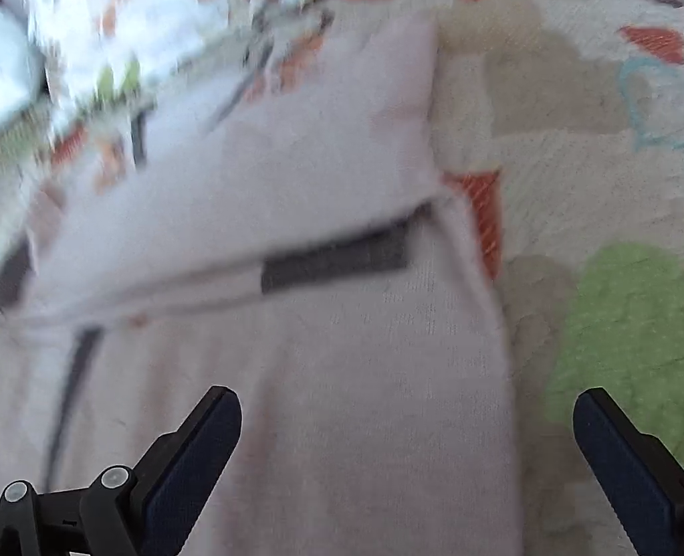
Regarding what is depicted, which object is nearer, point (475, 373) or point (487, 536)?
point (487, 536)

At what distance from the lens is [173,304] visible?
0.19 metres

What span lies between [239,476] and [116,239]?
15.9cm

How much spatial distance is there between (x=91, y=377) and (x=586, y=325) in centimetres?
23.1

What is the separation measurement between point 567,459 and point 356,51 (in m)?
0.28

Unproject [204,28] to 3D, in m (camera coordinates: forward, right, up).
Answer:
(0.411, -0.177, 0.295)

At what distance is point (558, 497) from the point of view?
0.344 feet

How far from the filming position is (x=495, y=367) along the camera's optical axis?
0.13m

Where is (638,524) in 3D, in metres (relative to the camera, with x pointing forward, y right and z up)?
(0.056, 0.058, -0.052)

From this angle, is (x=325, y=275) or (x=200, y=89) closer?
(x=325, y=275)

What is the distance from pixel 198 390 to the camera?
0.16 meters

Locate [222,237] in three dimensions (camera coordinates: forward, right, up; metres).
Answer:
(0.192, -0.058, 0.019)

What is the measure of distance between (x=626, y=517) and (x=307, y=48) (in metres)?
0.33

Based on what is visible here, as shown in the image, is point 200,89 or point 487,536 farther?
point 200,89

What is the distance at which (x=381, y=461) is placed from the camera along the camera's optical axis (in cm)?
12.9

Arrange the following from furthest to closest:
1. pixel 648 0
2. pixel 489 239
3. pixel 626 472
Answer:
1. pixel 648 0
2. pixel 489 239
3. pixel 626 472

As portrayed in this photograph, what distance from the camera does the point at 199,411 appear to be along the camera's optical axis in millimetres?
97

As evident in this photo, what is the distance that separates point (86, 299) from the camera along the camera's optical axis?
0.690ft

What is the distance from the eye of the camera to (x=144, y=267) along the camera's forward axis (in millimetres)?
201

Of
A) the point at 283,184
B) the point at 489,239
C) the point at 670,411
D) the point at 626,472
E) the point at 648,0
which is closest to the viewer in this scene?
the point at 626,472

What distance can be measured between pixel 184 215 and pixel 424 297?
0.14 m

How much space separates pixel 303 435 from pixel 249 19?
0.44 meters

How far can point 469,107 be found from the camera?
0.22 metres
